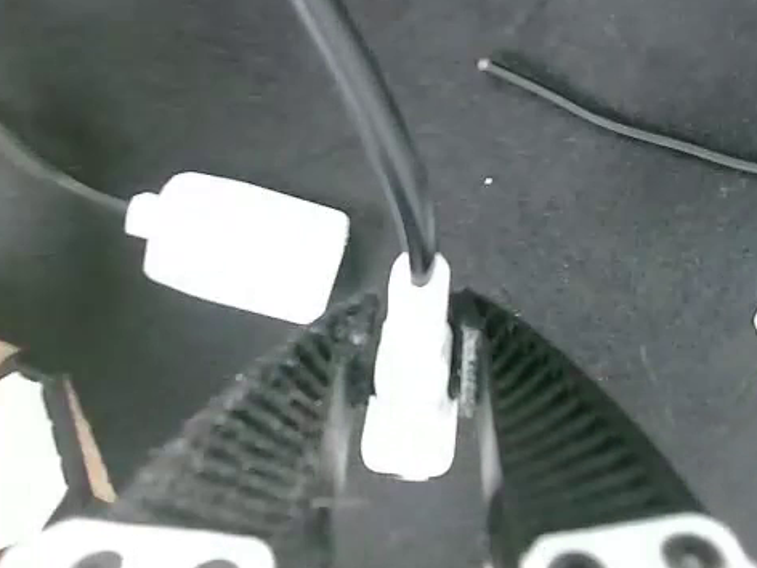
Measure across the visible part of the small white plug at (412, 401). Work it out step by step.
Physical span ≈ 3.4 cm
Opposite edges: (405, 478), (424, 286)
Apparent span = sqrt((424 - 405)^2 + (478 - 286)^2) = 193 px
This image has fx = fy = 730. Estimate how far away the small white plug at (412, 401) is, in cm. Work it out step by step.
Depth = focal length * physical span / apparent span = 730 * 3.4 / 193 = 12.9 cm
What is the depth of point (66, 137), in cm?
20.4
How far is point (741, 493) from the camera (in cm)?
25.2
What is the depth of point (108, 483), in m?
0.257
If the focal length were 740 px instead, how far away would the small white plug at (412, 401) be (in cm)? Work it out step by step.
Depth = focal length * physical span / apparent span = 740 * 3.4 / 193 = 13.0 cm
